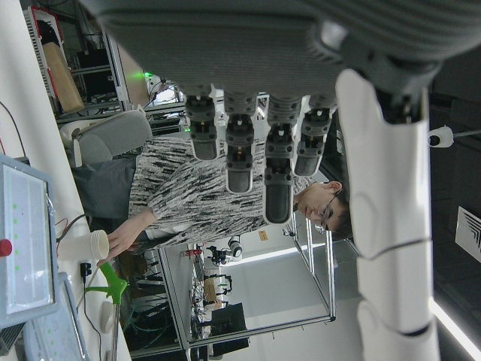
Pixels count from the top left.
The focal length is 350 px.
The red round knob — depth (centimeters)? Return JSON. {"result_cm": 56.0}
